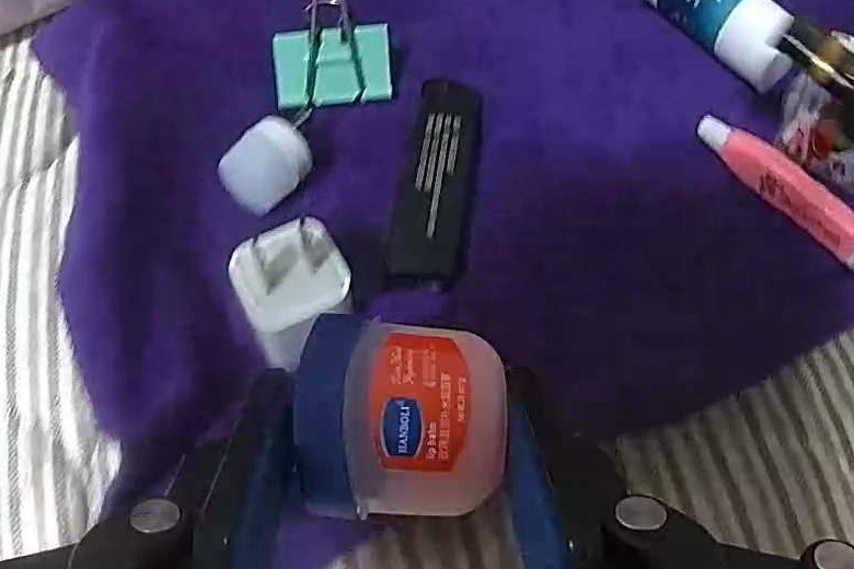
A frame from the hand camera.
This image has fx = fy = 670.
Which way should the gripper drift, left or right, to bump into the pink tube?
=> right
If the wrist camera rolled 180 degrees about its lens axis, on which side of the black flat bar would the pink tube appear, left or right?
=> left
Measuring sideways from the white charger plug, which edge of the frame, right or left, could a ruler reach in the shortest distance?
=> left
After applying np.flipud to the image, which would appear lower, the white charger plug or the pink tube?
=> the pink tube
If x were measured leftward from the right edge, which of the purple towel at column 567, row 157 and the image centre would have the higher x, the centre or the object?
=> the centre
